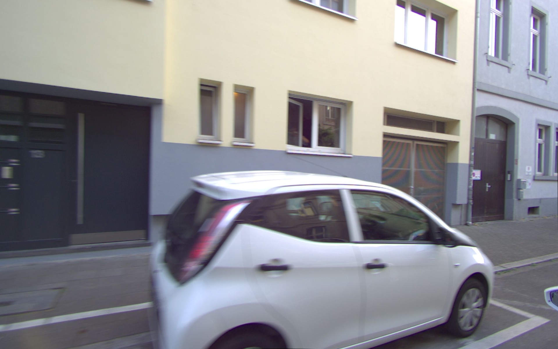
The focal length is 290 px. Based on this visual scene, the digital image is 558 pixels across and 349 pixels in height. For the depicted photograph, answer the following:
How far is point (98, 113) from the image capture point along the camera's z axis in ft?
14.5

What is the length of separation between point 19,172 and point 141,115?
180cm

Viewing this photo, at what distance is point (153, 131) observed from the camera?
4.59 meters

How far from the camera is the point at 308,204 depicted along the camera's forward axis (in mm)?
2028

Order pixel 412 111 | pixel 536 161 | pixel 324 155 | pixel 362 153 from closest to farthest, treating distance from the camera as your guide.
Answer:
pixel 324 155
pixel 362 153
pixel 412 111
pixel 536 161

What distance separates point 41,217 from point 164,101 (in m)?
2.42

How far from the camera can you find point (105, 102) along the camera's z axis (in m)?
4.46

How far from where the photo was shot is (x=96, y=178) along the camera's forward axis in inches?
175

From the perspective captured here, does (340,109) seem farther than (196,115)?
Yes

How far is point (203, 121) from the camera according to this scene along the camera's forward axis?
5811mm

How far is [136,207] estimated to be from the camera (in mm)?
4702

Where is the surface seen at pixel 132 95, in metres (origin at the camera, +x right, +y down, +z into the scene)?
(-2.18, -1.14, 4.19)

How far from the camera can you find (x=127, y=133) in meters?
4.62

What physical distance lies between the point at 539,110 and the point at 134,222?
13.9 m

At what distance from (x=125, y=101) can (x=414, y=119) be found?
7.12m

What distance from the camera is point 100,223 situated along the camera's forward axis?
4446mm

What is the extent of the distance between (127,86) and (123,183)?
4.82ft

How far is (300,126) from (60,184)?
4548mm

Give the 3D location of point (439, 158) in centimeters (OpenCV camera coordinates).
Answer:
(466, -50, 843)

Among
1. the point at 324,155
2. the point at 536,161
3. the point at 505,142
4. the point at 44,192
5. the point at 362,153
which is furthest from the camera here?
the point at 536,161

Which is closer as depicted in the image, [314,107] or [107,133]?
[107,133]

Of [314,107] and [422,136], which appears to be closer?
[314,107]

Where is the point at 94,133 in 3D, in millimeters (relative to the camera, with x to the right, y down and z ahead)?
(-2884, -640, 4431)
